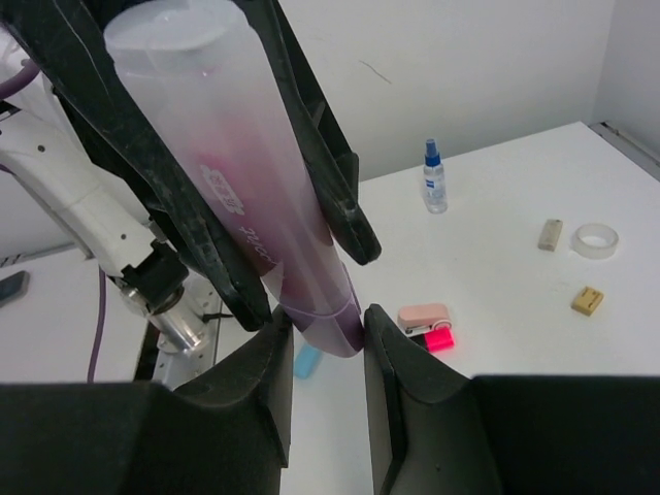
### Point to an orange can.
not in frame

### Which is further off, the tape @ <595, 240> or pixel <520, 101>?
pixel <520, 101>

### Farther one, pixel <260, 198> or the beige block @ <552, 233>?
beige block @ <552, 233>

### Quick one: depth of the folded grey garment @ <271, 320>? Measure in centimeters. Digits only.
not in frame

